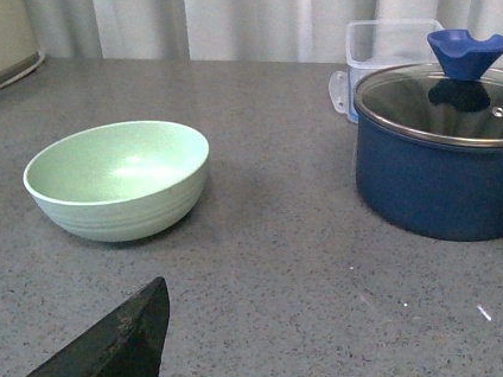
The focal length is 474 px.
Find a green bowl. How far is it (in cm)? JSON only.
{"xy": [117, 180], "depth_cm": 42.0}
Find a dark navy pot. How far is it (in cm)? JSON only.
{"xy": [464, 161], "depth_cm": 32.4}
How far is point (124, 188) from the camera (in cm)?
41.9
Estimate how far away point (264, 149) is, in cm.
50.5
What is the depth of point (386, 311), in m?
0.30
